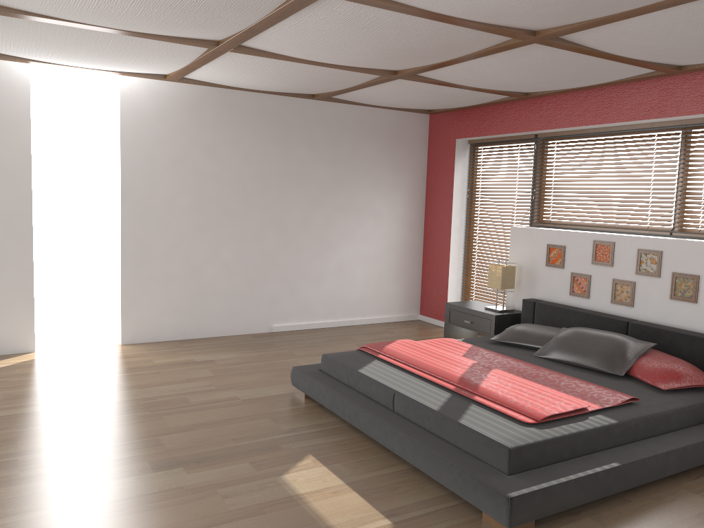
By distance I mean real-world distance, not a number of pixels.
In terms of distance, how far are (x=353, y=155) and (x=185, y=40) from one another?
9.73ft

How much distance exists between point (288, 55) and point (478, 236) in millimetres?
3274

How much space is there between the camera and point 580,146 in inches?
219

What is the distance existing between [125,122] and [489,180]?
12.0 feet

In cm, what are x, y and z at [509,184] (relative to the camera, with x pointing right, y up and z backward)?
(161, 81, -625)

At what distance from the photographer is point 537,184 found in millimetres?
5926

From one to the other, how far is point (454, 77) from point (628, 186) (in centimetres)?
180

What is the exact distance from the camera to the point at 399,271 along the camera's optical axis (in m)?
7.09

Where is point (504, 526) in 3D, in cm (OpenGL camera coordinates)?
(65, -111, -259)

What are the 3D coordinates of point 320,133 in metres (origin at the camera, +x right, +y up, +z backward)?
(-0.33, 1.36, -6.39)

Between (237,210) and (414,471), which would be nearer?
(414,471)

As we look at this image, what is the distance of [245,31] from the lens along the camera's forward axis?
11.7 ft

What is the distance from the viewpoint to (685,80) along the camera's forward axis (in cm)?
446

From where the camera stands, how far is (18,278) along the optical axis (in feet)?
16.8

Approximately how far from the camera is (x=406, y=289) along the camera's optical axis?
717cm

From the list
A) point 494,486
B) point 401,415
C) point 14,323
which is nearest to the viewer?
point 494,486

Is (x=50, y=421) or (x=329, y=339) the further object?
(x=329, y=339)

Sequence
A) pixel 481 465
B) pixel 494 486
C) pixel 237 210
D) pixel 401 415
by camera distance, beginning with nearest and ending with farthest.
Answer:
pixel 494 486 → pixel 481 465 → pixel 401 415 → pixel 237 210

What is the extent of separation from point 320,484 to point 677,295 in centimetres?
302

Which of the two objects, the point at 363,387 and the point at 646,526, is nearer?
the point at 646,526

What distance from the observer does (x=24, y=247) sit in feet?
16.8

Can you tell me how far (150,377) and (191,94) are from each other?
265cm

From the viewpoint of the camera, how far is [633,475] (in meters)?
2.96
